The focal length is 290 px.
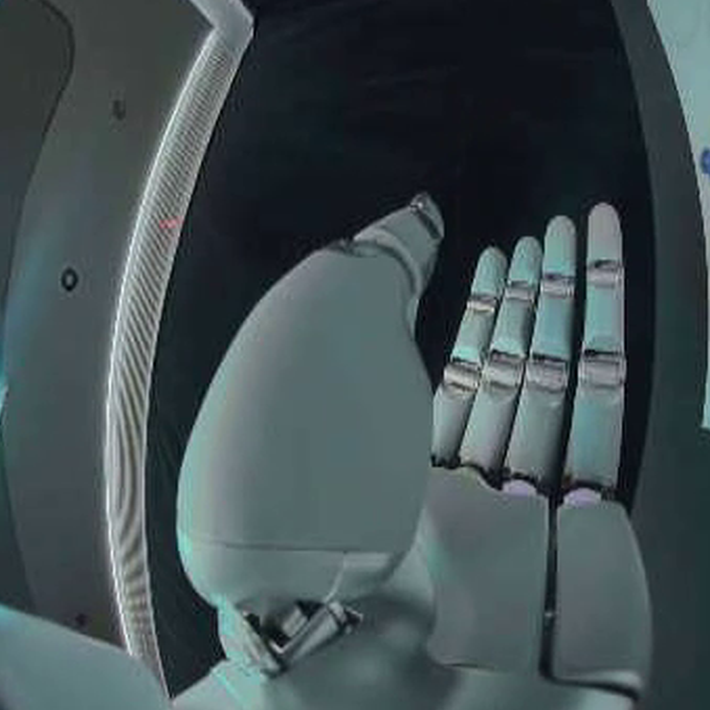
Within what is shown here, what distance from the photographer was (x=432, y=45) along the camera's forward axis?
2.002 feet

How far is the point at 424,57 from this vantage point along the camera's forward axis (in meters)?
0.622

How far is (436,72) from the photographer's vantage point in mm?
600

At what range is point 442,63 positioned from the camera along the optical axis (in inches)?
23.30

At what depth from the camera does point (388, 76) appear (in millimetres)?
676

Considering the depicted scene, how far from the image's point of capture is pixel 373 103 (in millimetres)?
690

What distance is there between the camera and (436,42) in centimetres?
60.5

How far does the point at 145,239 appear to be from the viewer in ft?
3.410
